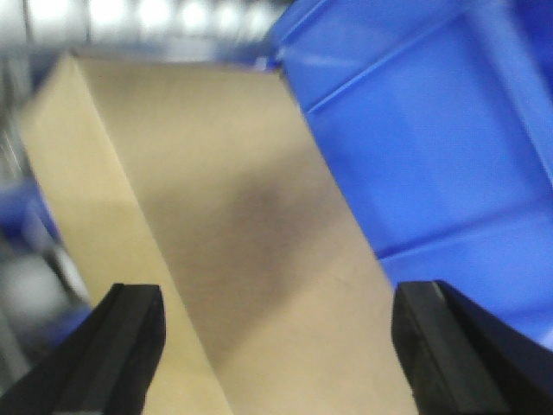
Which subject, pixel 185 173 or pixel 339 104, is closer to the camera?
pixel 185 173

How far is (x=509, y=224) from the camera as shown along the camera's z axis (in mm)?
255

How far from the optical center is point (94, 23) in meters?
0.29

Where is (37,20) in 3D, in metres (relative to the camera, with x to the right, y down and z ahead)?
(-0.148, -0.108, 0.267)

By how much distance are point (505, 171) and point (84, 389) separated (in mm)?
246

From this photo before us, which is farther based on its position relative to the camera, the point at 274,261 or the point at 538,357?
the point at 274,261

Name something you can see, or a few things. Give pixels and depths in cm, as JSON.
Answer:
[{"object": "cardboard box", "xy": [260, 199], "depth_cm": 27.7}]

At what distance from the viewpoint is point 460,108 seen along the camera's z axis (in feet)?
0.85

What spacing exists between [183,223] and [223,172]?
0.145 feet

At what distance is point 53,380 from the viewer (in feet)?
0.24

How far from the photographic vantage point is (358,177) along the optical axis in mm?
326

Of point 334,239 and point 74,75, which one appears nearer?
point 74,75

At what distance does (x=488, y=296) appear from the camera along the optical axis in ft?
0.91

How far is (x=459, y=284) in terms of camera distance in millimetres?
286

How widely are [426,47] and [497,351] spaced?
22.9cm

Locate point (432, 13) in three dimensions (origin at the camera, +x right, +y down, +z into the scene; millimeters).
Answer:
(92, -106, 254)

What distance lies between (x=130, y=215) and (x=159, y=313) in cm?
12.8

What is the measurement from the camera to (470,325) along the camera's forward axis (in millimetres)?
87
